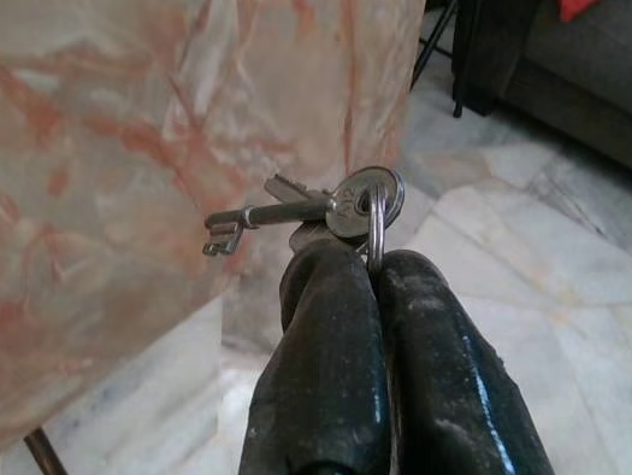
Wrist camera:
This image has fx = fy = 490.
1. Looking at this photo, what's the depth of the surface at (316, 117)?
60.7 cm
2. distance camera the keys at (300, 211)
12.0 cm
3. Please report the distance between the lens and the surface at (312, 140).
62.8 cm
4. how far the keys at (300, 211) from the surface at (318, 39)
46.5 cm
